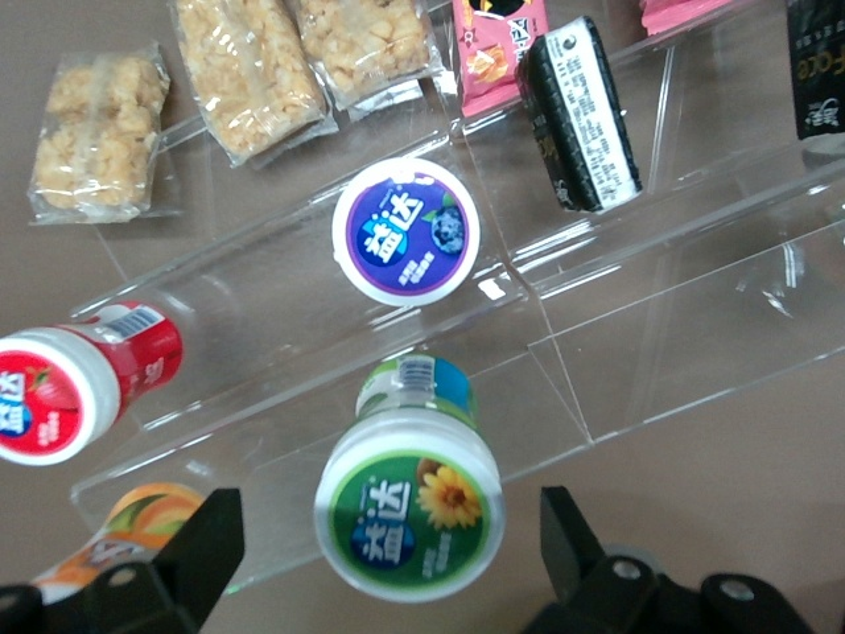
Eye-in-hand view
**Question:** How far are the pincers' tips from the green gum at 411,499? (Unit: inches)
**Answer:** ~0.6 inches

